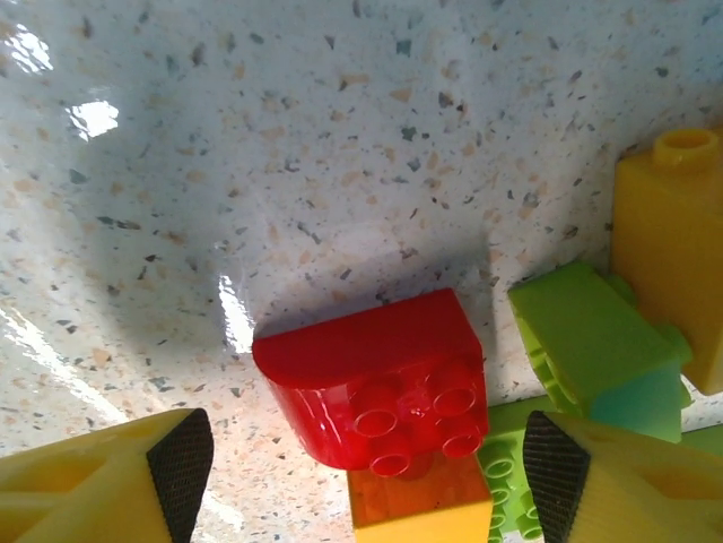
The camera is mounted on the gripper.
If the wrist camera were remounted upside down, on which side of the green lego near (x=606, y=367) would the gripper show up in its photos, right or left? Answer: right
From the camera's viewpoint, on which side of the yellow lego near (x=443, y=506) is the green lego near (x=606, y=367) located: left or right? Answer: right
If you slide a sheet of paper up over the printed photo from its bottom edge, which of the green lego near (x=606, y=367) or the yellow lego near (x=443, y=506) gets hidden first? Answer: the yellow lego
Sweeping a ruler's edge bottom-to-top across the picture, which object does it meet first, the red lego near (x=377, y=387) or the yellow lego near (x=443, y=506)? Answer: the yellow lego
